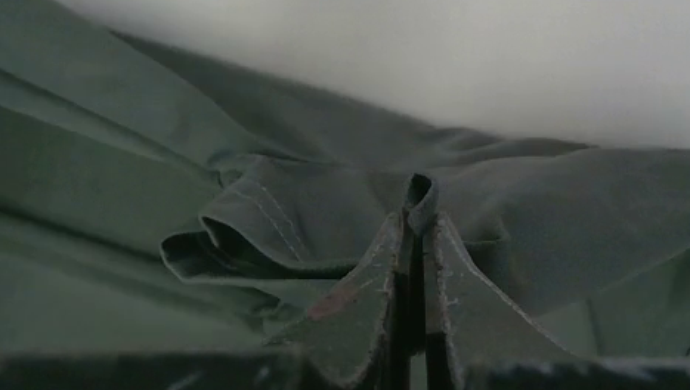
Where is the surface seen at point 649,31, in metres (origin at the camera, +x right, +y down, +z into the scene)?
(0.145, -0.078, 0.283)

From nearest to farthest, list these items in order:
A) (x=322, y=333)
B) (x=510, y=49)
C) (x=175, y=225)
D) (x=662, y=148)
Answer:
1. (x=322, y=333)
2. (x=662, y=148)
3. (x=510, y=49)
4. (x=175, y=225)

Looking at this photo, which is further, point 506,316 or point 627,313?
point 627,313

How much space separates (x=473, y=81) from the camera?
302 mm

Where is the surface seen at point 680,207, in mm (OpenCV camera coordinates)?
(138, 6, 248)

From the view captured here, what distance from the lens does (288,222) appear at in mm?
255

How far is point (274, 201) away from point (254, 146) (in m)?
0.053

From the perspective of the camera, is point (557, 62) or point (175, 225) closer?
point (557, 62)

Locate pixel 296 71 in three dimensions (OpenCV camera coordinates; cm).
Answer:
(-2.3, -6.2, 32.0)

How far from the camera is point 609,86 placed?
0.288 meters

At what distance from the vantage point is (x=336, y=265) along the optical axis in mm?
245

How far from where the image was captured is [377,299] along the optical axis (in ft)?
0.308

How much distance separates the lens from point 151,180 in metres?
0.335

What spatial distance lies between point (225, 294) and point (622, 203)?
19.0 centimetres

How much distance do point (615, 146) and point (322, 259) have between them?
0.148m

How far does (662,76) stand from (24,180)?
0.323m

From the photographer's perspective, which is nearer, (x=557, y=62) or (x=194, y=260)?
(x=194, y=260)

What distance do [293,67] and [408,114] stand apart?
63 millimetres

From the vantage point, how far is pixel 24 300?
0.350 m

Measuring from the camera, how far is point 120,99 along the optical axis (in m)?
0.313

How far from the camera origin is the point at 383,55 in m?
0.311

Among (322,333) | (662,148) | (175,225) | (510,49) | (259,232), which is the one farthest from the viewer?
(175,225)
